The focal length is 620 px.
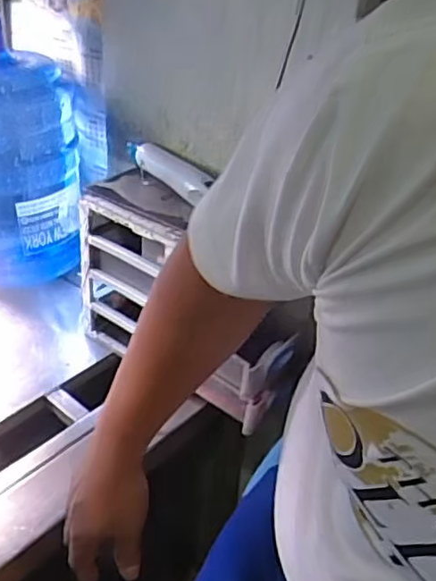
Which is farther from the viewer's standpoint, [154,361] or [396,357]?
[154,361]

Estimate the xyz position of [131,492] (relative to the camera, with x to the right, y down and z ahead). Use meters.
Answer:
(-0.074, 0.172, 0.534)

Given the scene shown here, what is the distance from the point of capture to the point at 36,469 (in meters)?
0.812

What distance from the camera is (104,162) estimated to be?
1.161 m

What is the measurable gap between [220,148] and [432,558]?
69.5 centimetres

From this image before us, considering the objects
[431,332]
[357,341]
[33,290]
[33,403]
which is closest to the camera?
[431,332]

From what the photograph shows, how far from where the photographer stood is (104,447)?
1.650ft

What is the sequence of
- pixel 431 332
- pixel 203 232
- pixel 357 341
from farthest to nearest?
pixel 203 232, pixel 357 341, pixel 431 332

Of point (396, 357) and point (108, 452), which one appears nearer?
point (396, 357)

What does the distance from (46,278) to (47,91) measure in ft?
1.174

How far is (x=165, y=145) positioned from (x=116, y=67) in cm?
16.0

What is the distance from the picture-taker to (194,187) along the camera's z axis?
867mm

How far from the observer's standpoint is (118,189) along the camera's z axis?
0.936 metres

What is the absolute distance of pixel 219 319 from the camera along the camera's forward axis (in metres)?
0.481

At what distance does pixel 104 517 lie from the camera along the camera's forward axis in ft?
1.719

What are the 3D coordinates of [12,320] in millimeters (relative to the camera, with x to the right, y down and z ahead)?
(-364, 53, 1078)

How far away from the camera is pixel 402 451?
27.2 cm

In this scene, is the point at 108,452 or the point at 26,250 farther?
the point at 26,250

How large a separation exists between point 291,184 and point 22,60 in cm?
93.4

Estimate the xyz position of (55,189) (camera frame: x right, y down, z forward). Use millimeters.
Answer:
(-282, -176, 1051)

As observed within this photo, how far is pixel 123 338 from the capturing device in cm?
102.7

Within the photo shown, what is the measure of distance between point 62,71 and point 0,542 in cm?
74.7

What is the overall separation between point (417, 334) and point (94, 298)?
0.833 metres
